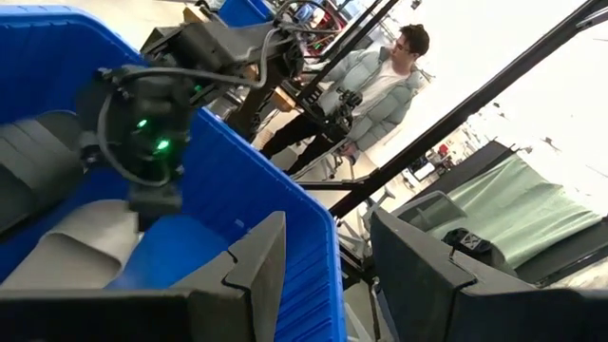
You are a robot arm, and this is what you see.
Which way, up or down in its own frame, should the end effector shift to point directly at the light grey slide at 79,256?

Down

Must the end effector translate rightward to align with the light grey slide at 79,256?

No

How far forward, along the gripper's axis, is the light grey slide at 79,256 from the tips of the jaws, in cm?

22.8 cm

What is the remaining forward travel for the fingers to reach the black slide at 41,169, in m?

0.223 m

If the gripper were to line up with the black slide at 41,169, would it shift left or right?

Left

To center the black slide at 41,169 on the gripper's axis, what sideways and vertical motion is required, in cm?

30.6 cm to the left; 5.6 cm down

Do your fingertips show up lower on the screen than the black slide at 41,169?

Yes

